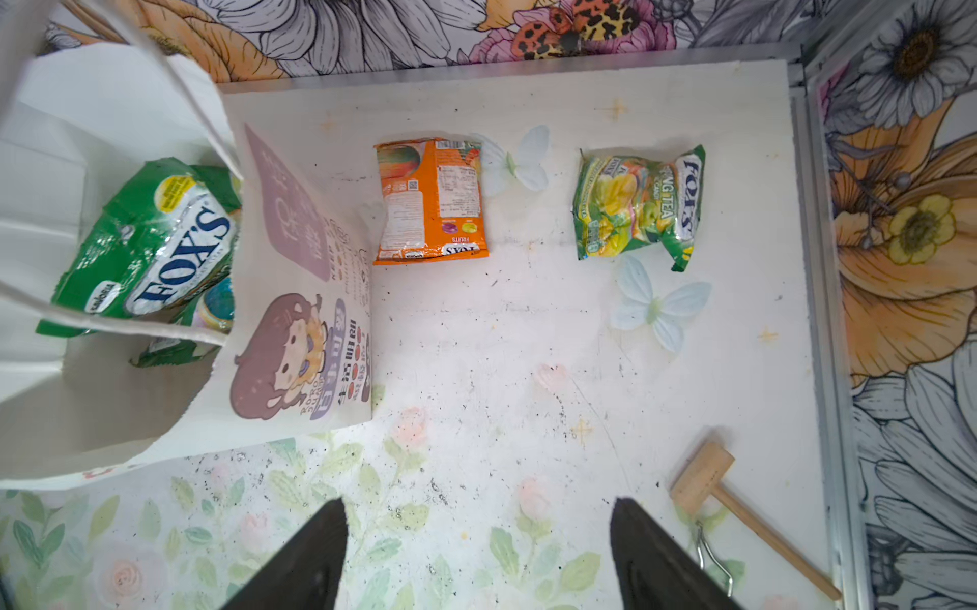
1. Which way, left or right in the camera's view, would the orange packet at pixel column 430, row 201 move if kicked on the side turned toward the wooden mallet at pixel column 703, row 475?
Left
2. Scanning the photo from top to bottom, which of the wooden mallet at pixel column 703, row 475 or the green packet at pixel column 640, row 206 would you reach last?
The wooden mallet
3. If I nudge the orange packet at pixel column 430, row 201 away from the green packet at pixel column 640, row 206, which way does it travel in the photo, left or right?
Left
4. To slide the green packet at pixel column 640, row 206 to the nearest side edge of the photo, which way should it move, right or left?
Right
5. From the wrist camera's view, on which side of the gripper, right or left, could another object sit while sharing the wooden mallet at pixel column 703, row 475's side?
Right
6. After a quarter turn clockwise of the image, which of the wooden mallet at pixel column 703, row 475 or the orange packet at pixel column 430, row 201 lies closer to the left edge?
The wooden mallet
